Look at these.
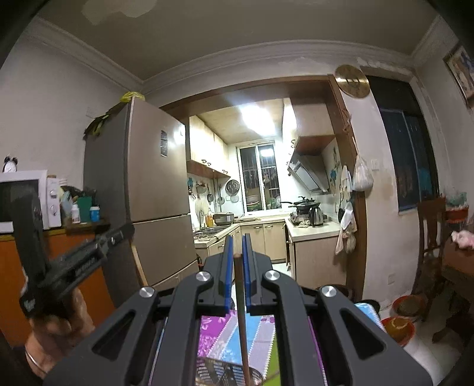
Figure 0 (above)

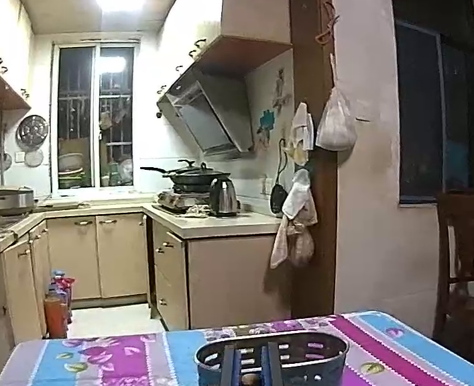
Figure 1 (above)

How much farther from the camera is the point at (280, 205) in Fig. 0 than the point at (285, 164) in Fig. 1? 1.45 metres
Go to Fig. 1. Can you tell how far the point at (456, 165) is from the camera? 2.11 metres
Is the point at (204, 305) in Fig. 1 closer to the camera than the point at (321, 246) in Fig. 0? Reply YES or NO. NO
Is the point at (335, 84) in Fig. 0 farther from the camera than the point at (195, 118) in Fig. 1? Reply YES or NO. NO
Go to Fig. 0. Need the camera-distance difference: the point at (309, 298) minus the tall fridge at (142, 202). -0.78 metres
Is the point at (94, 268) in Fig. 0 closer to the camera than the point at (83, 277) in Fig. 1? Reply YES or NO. YES
